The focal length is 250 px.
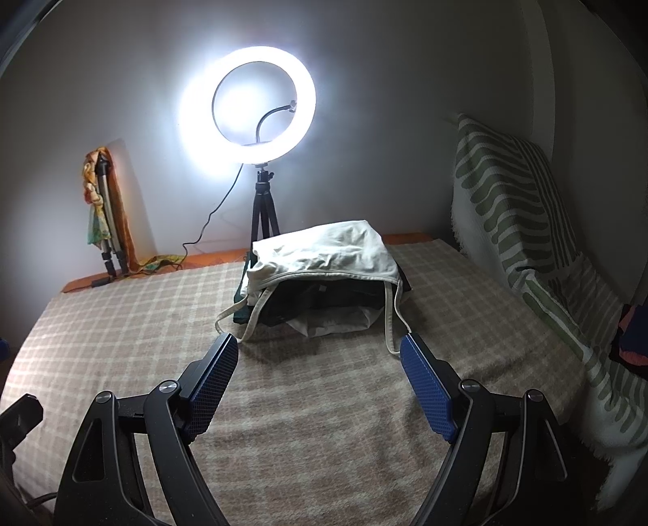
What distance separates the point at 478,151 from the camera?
0.524m

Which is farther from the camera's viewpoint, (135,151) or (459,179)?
(459,179)

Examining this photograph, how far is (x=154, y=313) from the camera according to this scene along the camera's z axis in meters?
0.387

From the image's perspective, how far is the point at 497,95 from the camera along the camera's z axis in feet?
1.693

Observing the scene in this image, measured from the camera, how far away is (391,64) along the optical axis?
1.462 ft

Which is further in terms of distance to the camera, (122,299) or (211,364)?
(122,299)

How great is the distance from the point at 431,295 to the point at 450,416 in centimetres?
42.3

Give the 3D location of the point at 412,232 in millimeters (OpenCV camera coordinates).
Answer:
(289, -107, 719)

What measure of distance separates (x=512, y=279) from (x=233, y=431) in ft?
2.101

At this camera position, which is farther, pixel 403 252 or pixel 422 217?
pixel 422 217

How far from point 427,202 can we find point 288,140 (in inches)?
18.01

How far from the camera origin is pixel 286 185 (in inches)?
22.45

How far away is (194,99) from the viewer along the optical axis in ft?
1.301

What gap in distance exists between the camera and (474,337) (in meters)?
0.343

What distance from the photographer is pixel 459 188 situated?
0.599 m

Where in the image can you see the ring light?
(247,105)

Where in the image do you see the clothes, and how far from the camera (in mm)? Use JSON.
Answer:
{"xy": [324, 263], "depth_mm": 377}

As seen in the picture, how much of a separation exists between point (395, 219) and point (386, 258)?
351 millimetres

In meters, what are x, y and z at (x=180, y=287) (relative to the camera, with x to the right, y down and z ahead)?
(-0.284, 0.043, 0.460)
